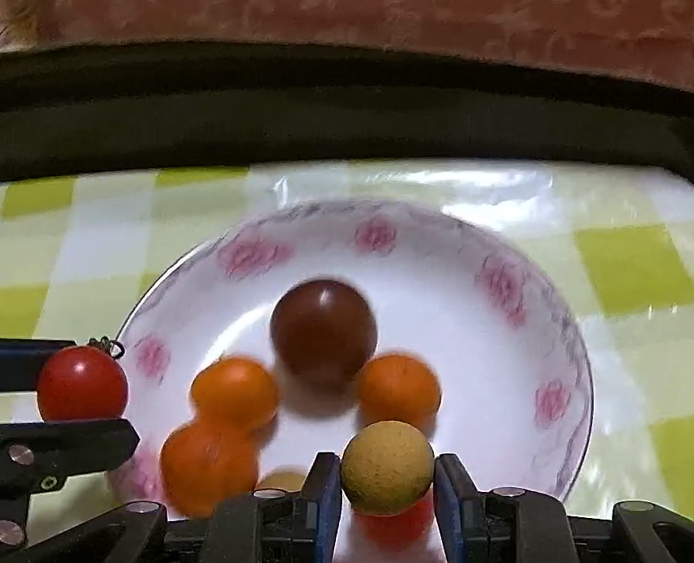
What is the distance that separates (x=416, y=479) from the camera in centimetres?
13.7

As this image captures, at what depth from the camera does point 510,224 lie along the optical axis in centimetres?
29.1

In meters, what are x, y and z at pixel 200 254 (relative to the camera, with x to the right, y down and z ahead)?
(-0.065, -0.012, 0.256)

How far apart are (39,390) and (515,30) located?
0.278 m

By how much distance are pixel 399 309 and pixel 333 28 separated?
158 mm

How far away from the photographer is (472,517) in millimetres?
102

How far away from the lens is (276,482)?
18.4 cm

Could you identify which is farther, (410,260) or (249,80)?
(249,80)

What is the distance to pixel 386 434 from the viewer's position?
0.144 m

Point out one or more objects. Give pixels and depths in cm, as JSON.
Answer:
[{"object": "dark red tomato", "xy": [322, 332], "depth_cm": 21.5}, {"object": "red cherry tomato", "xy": [83, 384], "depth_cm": 17.0}, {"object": "tan longan", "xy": [387, 467], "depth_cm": 13.7}]

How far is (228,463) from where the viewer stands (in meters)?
0.185

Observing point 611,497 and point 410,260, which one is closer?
point 611,497

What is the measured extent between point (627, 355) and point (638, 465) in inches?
2.10

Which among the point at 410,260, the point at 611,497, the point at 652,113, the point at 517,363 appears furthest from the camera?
the point at 652,113

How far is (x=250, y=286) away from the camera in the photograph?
10.41 inches

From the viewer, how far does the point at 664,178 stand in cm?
30.3

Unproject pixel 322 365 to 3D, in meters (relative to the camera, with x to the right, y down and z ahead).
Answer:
(-0.009, 0.031, 0.218)
